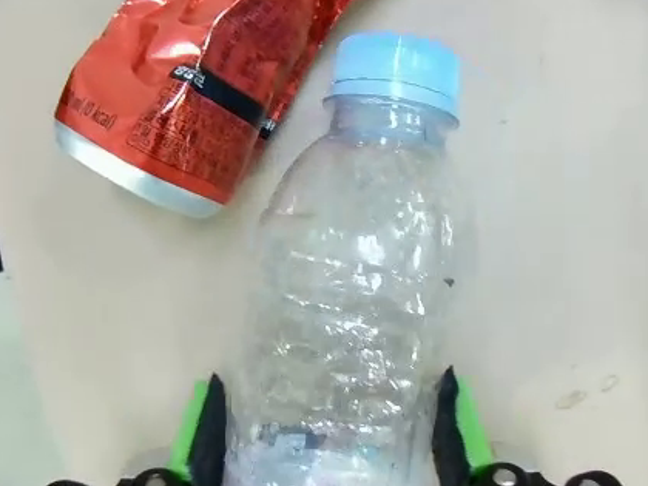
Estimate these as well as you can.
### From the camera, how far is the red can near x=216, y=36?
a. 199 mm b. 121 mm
b. 121 mm

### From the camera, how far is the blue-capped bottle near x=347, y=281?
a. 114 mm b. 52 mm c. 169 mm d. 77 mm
a. 114 mm

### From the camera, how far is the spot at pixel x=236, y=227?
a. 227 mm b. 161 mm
b. 161 mm

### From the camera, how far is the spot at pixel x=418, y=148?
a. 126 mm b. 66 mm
a. 126 mm

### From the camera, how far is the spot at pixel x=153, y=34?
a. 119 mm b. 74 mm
a. 119 mm

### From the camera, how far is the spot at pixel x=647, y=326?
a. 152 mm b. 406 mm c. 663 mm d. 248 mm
a. 152 mm

